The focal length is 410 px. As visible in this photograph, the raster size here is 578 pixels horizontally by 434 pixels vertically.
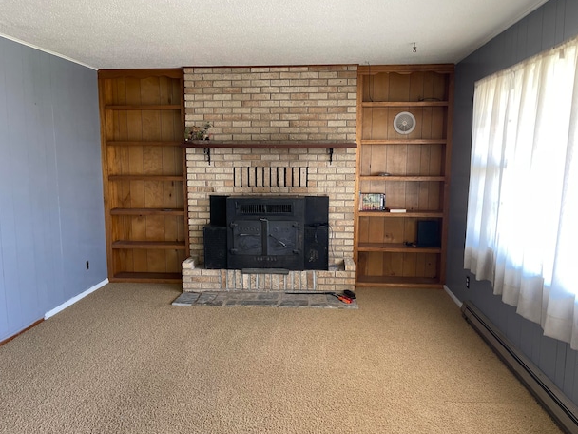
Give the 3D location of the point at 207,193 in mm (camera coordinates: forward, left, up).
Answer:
(4605, 921, 264)

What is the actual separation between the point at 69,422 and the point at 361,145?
3699 millimetres

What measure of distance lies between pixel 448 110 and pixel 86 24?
3.55 meters

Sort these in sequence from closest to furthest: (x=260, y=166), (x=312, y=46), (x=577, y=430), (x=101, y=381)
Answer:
1. (x=577, y=430)
2. (x=101, y=381)
3. (x=312, y=46)
4. (x=260, y=166)

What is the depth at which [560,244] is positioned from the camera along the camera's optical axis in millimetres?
2140

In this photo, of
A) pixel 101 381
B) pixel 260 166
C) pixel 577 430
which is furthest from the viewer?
pixel 260 166

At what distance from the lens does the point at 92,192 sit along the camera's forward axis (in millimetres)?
4509

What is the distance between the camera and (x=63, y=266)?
3.99 metres

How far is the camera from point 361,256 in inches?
194

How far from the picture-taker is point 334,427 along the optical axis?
7.25 ft

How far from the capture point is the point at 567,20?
2296 millimetres

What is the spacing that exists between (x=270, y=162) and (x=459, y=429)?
123 inches

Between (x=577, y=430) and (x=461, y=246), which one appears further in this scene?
(x=461, y=246)

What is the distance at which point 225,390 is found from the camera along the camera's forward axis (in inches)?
101

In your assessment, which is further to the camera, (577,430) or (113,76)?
(113,76)

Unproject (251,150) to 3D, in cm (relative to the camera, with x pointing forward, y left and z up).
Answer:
(453, 42, 74)

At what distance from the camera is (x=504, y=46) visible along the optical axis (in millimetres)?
3118

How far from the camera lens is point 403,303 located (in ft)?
13.6

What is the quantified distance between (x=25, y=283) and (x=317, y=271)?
8.90 feet

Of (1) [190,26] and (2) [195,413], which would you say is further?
(1) [190,26]

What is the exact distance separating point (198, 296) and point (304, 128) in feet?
7.06

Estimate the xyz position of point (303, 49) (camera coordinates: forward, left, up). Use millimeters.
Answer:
(3733, -135, 1541)

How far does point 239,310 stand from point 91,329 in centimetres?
129
